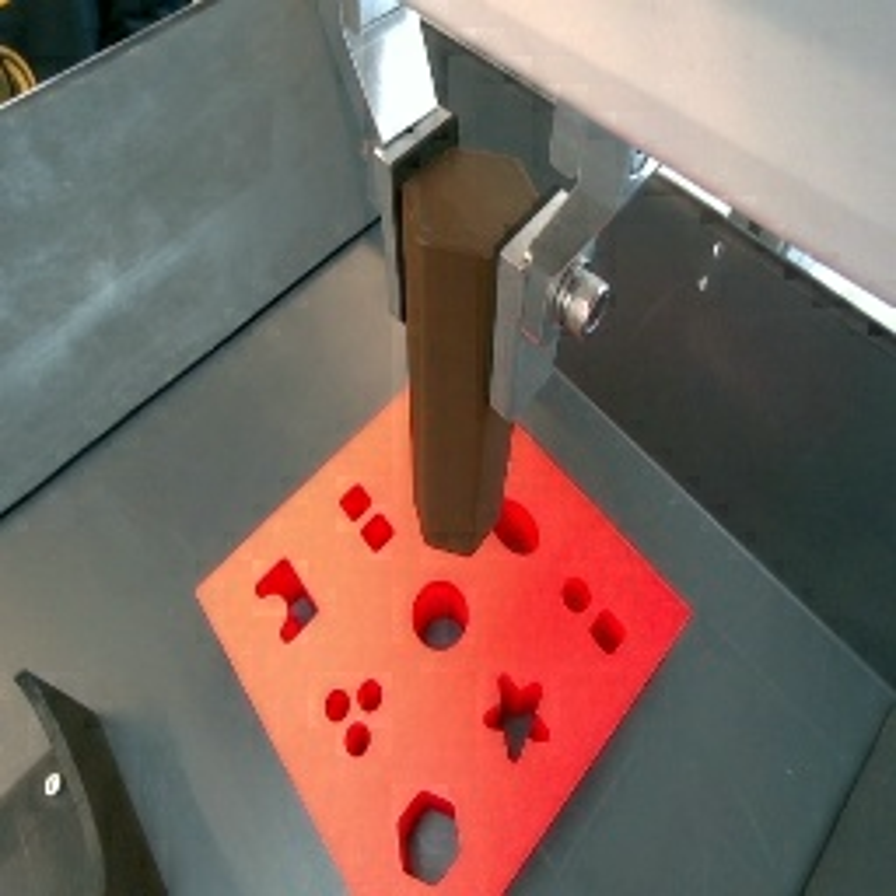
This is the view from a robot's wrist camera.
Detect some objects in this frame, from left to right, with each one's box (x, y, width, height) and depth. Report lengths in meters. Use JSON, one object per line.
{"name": "black curved plastic part", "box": [0, 672, 168, 224], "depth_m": 0.349}
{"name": "red board with holes", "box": [200, 396, 490, 500], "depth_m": 0.321}

